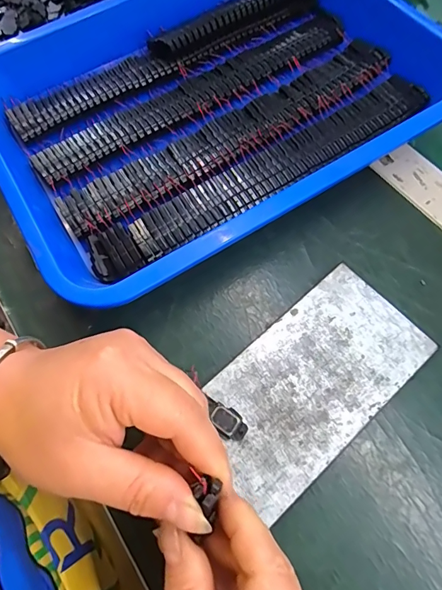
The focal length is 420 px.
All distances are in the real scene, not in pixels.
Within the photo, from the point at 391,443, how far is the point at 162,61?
33.9cm

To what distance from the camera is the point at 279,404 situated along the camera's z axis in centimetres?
27.2

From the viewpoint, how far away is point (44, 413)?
168 mm

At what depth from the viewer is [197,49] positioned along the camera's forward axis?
355mm

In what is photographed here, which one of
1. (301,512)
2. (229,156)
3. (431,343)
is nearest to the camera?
(301,512)

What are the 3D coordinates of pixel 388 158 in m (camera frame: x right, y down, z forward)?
(0.134, -0.111, 0.343)

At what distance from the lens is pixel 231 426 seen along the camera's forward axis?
262mm

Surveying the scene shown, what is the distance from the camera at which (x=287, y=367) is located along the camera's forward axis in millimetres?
280

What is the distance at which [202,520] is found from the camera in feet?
0.579

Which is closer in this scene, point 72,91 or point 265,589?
point 265,589

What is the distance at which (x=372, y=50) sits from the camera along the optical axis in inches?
14.43

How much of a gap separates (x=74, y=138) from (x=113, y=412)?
9.79 inches

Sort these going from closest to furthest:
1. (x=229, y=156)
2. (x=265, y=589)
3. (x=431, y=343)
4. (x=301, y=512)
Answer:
(x=265, y=589), (x=301, y=512), (x=431, y=343), (x=229, y=156)

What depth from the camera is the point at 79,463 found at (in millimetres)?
170

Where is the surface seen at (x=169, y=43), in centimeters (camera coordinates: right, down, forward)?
(-4.4, -21.7, 34.0)

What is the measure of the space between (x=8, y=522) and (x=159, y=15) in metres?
0.423

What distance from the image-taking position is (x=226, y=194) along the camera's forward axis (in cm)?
30.9

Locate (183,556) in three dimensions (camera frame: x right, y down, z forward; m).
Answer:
(-0.017, 0.108, 0.189)

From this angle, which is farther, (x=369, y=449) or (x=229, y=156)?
(x=229, y=156)

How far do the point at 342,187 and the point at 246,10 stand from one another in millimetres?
186

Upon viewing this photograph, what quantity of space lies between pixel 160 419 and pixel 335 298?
16.7 centimetres

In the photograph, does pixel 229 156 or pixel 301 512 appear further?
pixel 229 156

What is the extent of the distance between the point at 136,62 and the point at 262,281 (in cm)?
23.3
